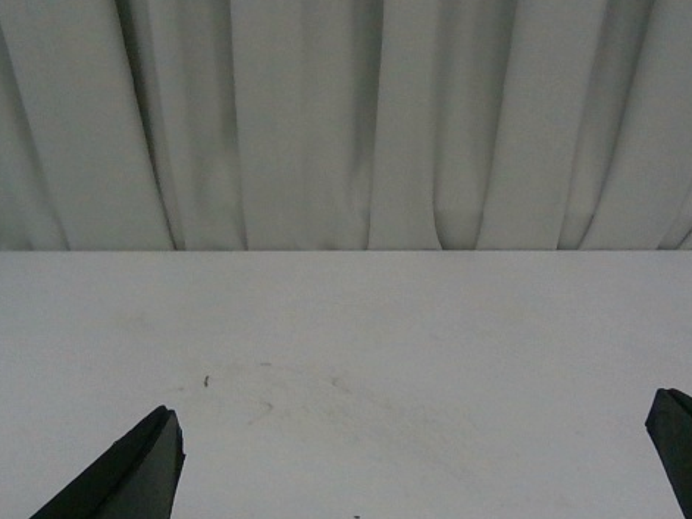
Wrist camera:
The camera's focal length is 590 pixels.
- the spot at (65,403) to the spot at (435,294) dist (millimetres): 365
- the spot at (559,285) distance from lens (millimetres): 632
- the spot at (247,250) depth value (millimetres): 702
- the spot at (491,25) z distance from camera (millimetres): 550
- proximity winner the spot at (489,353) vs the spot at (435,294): spot at (489,353)
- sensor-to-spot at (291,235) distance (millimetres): 647
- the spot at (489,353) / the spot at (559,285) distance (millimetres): 154
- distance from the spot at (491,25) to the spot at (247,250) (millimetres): 360
